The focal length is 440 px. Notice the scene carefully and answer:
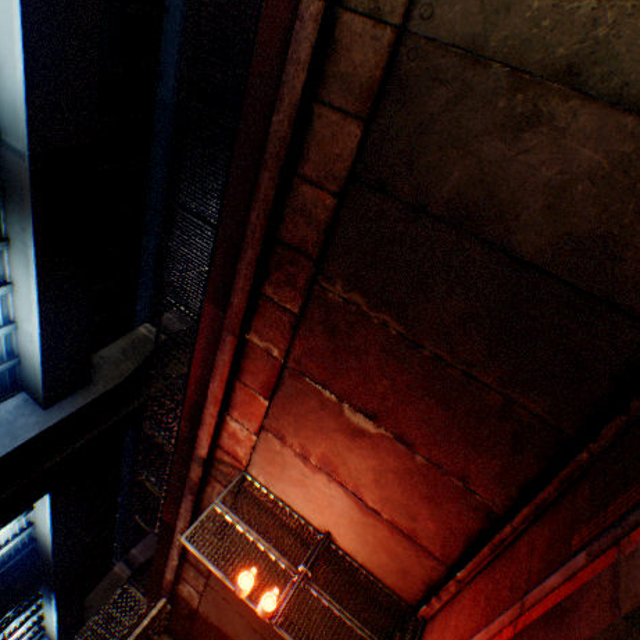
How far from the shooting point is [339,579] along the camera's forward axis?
1109 cm

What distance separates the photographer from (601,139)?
4.93m

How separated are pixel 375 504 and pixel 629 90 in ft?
26.4

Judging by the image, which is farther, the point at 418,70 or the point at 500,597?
the point at 500,597

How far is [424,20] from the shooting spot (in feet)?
17.1

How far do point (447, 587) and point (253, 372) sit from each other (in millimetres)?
5567

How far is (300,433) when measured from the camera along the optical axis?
9.63 meters

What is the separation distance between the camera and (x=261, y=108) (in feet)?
23.0

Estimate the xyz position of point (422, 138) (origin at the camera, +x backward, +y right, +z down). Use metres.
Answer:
(-5.84, 1.38, -2.48)

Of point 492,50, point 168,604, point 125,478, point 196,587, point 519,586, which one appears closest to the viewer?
point 492,50

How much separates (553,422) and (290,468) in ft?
18.8

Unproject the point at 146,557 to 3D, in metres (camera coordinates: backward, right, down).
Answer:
(-38.96, -14.66, 19.72)

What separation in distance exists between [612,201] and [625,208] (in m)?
0.15

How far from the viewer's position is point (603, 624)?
4445mm

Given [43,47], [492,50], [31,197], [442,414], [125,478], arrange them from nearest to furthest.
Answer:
[492,50] → [442,414] → [43,47] → [31,197] → [125,478]

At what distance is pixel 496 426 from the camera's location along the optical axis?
7.22 metres

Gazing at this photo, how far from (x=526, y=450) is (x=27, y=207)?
45.2 feet

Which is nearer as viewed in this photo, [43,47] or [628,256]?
[628,256]

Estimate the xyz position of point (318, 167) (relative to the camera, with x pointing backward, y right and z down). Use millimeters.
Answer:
(-6737, -28, -2403)

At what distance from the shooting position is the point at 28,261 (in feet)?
44.5

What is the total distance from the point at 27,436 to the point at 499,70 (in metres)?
18.7

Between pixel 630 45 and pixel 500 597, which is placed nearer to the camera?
pixel 630 45

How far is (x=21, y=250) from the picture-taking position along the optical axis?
13.5 meters
